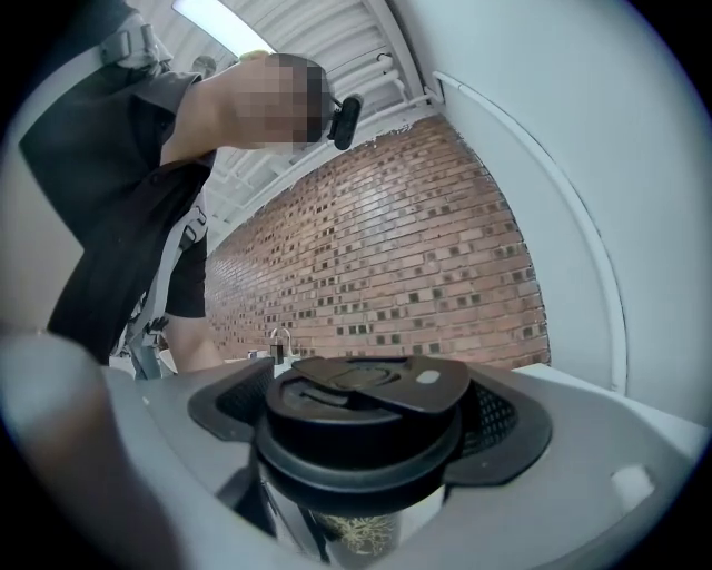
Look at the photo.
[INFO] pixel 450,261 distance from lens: 0.721 metres
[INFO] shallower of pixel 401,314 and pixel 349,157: pixel 401,314
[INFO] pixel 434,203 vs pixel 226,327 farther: pixel 226,327
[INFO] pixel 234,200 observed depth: 1.751 metres
